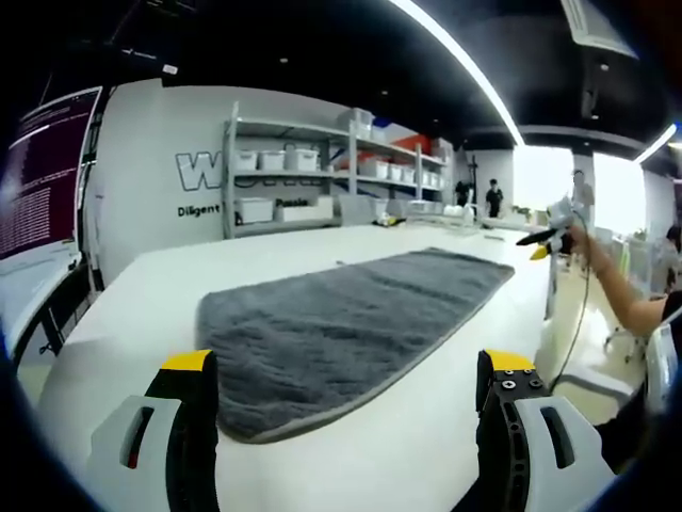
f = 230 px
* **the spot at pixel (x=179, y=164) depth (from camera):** 194 cm.
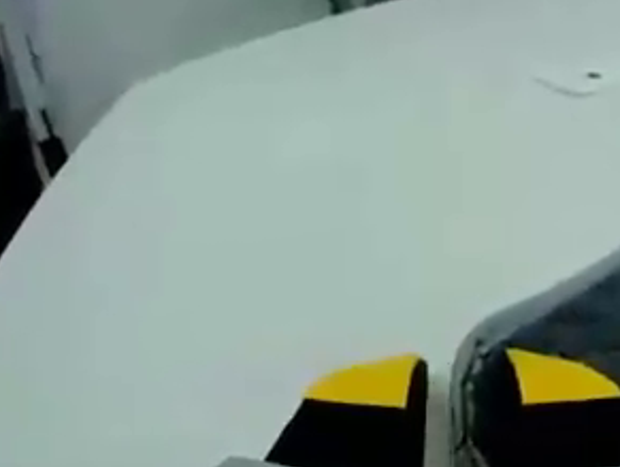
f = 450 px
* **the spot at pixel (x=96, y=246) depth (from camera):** 27 cm.
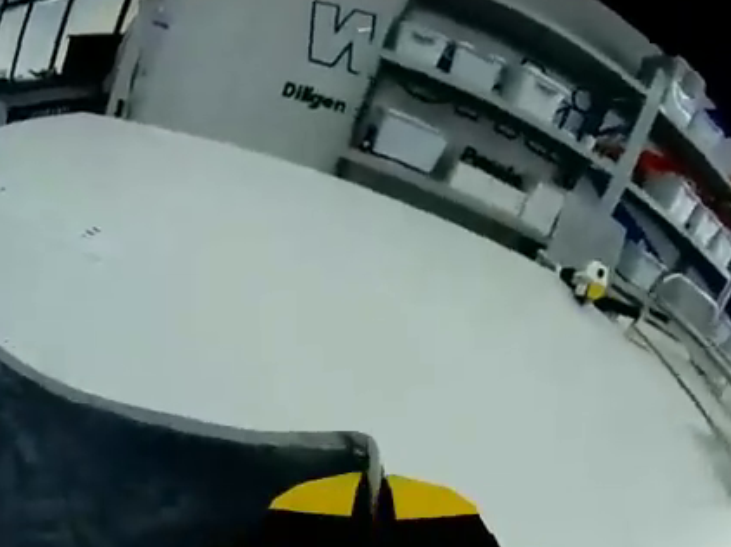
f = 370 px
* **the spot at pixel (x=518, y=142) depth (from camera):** 228 cm.
